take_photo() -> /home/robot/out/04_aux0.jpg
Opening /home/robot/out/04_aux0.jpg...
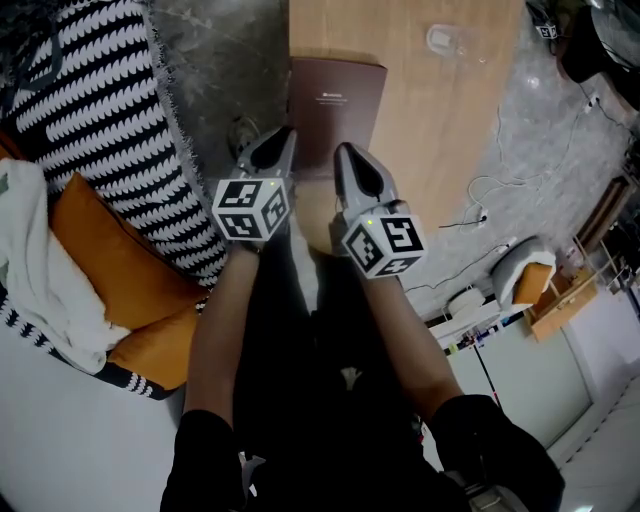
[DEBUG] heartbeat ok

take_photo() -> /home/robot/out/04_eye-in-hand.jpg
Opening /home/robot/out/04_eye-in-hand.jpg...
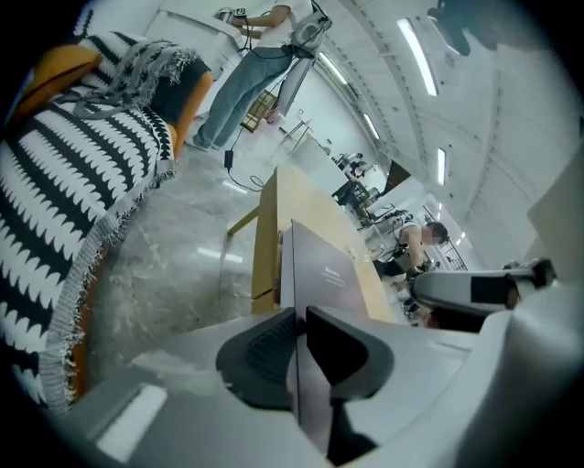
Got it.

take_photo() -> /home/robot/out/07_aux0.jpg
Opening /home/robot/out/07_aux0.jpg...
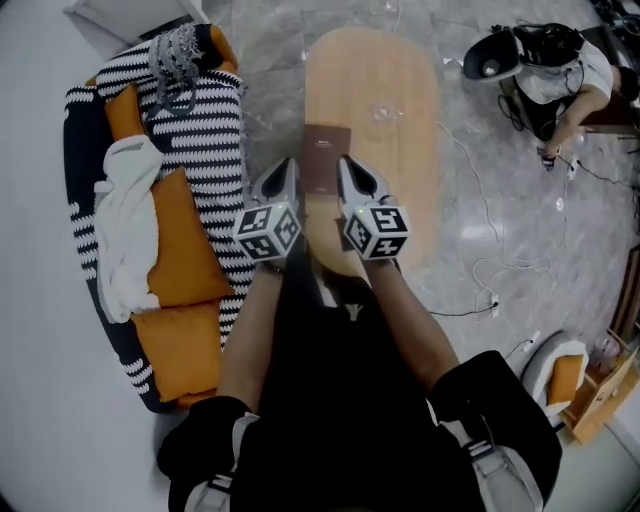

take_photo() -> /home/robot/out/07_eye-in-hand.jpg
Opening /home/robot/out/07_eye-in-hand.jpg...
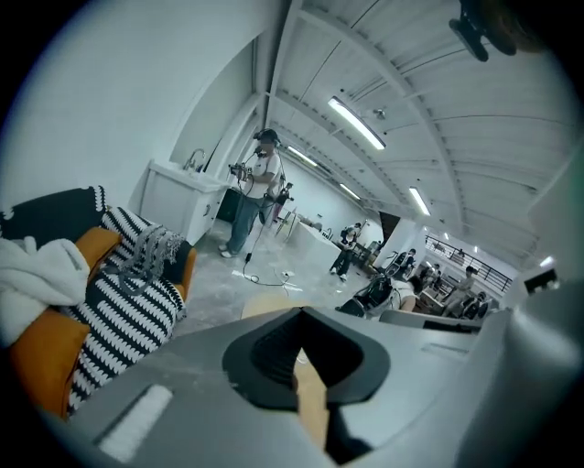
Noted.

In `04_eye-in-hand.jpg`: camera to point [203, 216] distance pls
0.60 meters
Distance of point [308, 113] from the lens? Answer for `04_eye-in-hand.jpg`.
3.61 meters
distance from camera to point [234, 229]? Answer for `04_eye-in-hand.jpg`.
0.63 meters
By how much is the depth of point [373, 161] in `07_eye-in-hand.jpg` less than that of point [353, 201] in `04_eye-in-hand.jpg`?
1.72 meters
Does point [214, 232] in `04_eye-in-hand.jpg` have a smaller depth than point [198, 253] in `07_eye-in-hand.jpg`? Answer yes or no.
Yes
